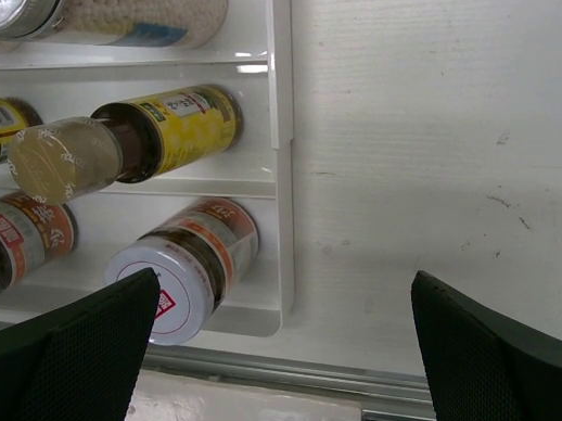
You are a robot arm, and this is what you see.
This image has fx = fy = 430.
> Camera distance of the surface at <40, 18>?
5.8 in
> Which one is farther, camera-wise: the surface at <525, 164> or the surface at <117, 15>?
the surface at <525, 164>
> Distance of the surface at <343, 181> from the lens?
11.2 in
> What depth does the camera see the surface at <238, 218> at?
11.3 in
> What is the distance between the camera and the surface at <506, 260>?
10.7 in
